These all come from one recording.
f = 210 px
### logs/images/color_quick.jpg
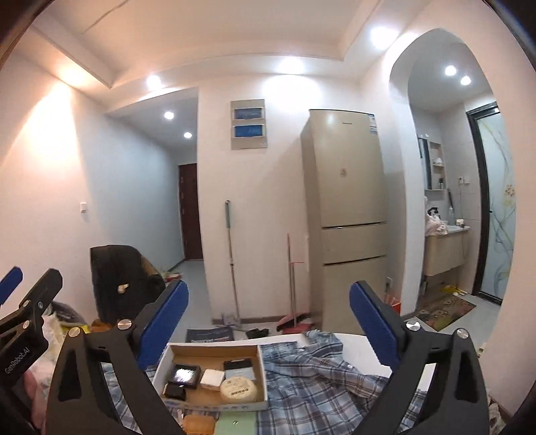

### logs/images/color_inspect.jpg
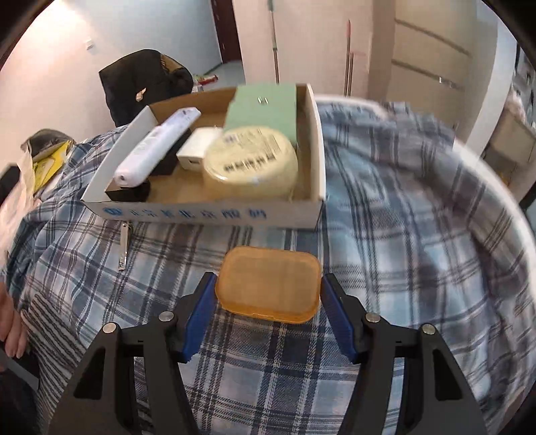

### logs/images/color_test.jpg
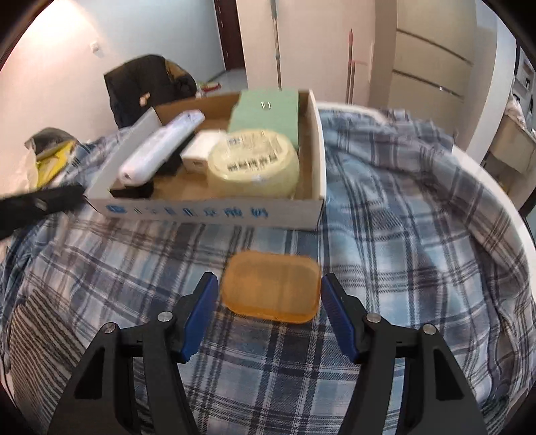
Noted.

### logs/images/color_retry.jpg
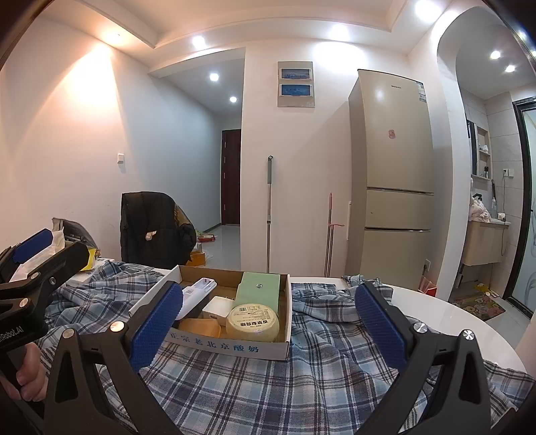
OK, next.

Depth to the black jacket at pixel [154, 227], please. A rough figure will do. 5 ft
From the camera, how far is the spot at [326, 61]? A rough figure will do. 5 ft
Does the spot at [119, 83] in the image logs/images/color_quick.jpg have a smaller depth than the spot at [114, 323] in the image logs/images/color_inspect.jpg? no
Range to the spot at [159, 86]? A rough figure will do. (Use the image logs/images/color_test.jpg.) 3 ft
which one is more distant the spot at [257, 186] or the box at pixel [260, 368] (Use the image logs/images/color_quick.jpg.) the spot at [257, 186]
